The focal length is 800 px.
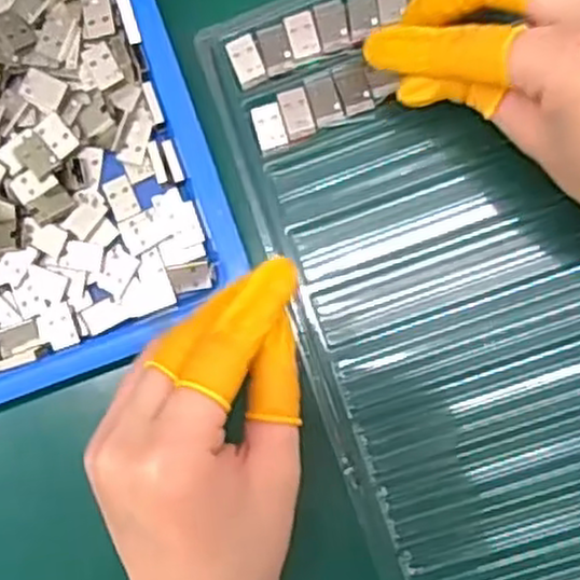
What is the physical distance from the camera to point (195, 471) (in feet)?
0.782

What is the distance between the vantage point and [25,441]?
0.352 m

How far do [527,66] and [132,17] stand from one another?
0.154 m

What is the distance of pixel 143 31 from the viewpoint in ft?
1.072

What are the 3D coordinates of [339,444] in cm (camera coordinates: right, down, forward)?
(2.0, 6.6, 33.8)

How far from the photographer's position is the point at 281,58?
34.4 centimetres

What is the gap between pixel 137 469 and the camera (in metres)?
0.241

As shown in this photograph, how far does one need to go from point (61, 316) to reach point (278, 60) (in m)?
0.140

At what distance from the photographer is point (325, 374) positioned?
338 millimetres

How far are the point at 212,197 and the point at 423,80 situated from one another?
3.56 inches

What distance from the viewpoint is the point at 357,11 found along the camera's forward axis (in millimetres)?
344

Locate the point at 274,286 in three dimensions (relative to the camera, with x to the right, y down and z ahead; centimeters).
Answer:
(-0.6, -0.1, 27.5)

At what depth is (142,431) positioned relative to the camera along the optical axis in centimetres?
24.9

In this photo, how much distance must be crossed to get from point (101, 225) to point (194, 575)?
0.512 ft

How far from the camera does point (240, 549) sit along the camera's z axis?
25.6 centimetres

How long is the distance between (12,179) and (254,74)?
0.111 metres

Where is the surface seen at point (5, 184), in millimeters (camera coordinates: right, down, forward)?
(-121, -44, 333)
